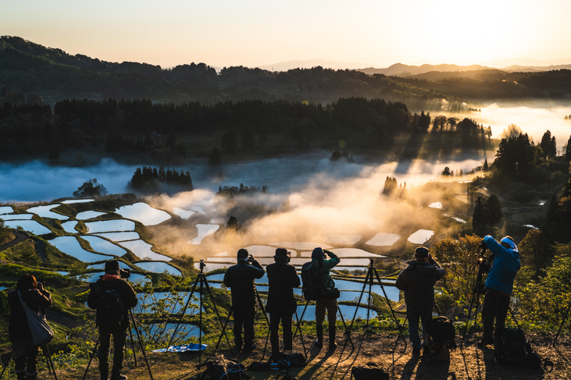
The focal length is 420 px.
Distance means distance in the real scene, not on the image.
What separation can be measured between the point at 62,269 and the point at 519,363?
3938cm

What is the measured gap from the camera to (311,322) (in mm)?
22172

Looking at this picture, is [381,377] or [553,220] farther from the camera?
[553,220]

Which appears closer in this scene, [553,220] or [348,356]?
[348,356]

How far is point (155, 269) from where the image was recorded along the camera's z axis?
48900 millimetres

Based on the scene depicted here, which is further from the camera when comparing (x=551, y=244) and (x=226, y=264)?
(x=226, y=264)

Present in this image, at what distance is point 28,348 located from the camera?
10.5m

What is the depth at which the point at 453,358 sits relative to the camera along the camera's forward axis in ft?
40.4

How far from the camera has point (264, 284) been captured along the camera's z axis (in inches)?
1711

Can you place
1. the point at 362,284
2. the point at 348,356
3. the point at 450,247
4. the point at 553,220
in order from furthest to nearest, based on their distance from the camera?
the point at 553,220 → the point at 362,284 → the point at 450,247 → the point at 348,356

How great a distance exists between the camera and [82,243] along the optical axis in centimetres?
5513

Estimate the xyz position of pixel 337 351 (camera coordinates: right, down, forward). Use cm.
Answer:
(168, 520, 1370)

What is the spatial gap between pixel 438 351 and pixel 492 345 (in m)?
2.47

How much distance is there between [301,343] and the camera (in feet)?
49.9

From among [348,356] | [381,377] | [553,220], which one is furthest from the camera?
[553,220]

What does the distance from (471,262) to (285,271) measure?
3075 centimetres

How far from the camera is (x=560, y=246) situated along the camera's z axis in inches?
1850

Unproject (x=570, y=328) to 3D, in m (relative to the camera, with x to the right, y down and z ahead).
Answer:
(9.31, 4.54, 14.01)

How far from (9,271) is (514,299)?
39.6 metres

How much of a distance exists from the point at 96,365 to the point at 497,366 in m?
12.0

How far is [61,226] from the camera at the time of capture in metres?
64.4

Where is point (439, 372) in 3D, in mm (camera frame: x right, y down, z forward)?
(4090, 4864, 11372)

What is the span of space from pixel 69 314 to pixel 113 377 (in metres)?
19.3
